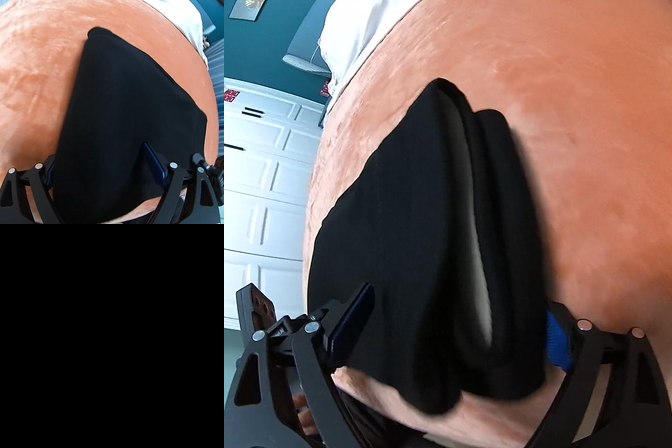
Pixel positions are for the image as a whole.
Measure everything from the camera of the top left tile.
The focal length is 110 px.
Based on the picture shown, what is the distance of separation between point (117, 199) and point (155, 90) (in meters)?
0.169

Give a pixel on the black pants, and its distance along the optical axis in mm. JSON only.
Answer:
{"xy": [123, 106], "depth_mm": 124}

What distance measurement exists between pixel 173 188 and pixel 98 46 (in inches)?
6.83

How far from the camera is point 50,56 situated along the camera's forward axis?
0.383 ft

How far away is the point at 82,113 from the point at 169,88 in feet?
0.562

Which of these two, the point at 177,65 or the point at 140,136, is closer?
the point at 140,136

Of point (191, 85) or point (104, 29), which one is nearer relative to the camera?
point (104, 29)

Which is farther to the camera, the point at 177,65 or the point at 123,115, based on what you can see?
the point at 177,65

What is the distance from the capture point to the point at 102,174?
9.1cm

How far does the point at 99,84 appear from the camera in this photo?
11.3 cm

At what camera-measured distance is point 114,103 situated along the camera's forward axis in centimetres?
11.7

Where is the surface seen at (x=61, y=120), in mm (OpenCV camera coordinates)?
(-57, 10, 110)

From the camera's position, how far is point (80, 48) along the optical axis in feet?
0.461

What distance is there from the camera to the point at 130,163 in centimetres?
11.4

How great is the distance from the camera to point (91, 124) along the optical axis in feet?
0.328

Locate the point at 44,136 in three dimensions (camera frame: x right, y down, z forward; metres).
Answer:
(-0.073, 0.027, 0.097)

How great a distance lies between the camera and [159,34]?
0.952ft

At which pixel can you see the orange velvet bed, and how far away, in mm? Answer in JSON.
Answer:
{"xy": [19, 77], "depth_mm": 92}
